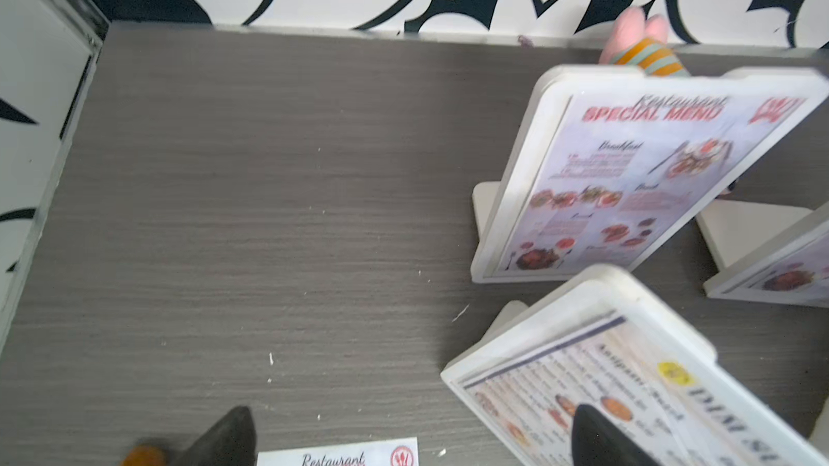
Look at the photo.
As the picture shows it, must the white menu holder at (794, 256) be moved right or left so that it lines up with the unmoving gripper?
left
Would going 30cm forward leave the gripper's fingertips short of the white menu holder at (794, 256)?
no
